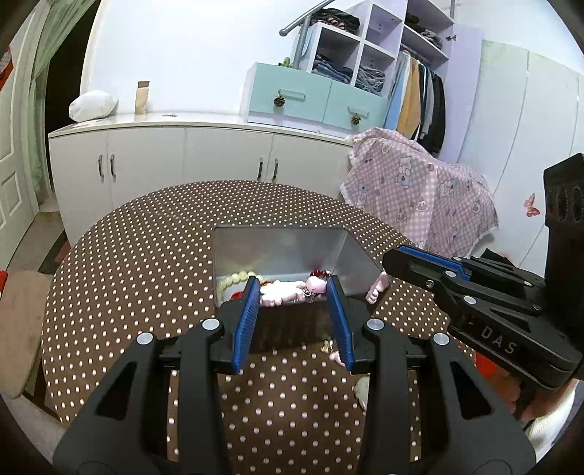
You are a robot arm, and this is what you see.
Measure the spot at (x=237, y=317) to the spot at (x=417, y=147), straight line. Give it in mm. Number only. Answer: 1284
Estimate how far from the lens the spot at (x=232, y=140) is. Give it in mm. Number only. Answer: 868
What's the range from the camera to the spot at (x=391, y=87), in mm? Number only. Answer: 1002
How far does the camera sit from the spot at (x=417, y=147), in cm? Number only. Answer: 105.3
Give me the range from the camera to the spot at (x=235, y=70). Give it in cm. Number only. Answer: 105.5
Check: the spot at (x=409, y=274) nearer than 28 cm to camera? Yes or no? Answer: Yes.
